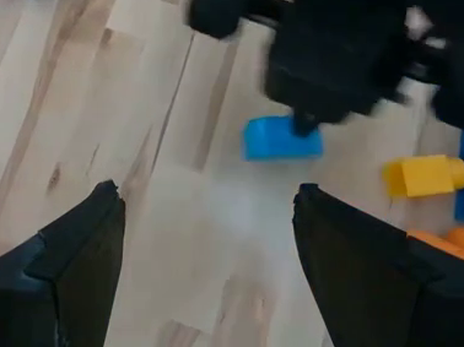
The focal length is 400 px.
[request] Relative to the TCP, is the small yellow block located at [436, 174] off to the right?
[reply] Yes
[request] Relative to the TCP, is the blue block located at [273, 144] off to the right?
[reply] Yes
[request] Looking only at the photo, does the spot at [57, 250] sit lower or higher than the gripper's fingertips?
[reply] In the photo, the spot at [57, 250] appears lower than the gripper's fingertips.
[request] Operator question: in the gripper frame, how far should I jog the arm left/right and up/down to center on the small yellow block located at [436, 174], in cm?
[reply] To center the small yellow block located at [436, 174] on the tool axis, the gripper moves 20.2 cm to the right and 8.7 cm down.
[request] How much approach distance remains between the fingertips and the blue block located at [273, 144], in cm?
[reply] The blue block located at [273, 144] is 20.4 cm ahead.
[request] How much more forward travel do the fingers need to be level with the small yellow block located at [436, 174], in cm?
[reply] Still 19.3 cm.
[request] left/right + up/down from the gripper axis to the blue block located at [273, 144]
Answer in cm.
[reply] To line the gripper up with the blue block located at [273, 144] in its own frame, it should move 7.0 cm to the right and 6.5 cm down.
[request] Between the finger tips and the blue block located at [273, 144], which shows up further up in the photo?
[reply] The blue block located at [273, 144] is further up in the photo.
